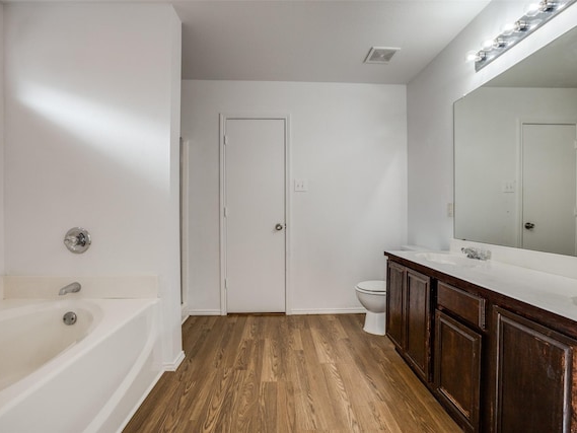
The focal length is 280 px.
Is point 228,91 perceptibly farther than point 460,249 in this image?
Yes

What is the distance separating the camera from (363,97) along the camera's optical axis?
2.98m

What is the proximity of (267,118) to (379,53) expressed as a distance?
3.87 feet

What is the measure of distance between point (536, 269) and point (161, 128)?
7.67ft

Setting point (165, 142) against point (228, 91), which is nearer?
point (165, 142)

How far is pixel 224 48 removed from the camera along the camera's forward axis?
2.32m

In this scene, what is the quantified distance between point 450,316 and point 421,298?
27cm

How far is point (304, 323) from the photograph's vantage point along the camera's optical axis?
2.71 meters

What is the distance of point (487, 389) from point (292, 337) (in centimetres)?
150

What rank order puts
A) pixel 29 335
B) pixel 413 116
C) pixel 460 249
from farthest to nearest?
pixel 413 116 → pixel 460 249 → pixel 29 335

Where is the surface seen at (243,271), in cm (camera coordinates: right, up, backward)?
(-46, -57, -292)

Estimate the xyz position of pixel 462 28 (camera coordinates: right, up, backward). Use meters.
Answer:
(1.27, 1.37, -2.07)

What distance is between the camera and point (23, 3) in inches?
72.0

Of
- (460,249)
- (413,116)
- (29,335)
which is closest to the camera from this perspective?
(29,335)

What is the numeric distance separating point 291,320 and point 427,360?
1403mm

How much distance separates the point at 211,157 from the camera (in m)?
2.89

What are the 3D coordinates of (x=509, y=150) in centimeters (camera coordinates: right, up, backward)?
(131, 39, -168)

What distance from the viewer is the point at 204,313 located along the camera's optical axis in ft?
9.51

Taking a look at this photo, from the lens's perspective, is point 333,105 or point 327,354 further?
point 333,105

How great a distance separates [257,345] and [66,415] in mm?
1402

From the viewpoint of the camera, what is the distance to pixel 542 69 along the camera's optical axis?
1484mm

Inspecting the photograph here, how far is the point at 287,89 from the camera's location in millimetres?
2923

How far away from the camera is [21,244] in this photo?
1.85m
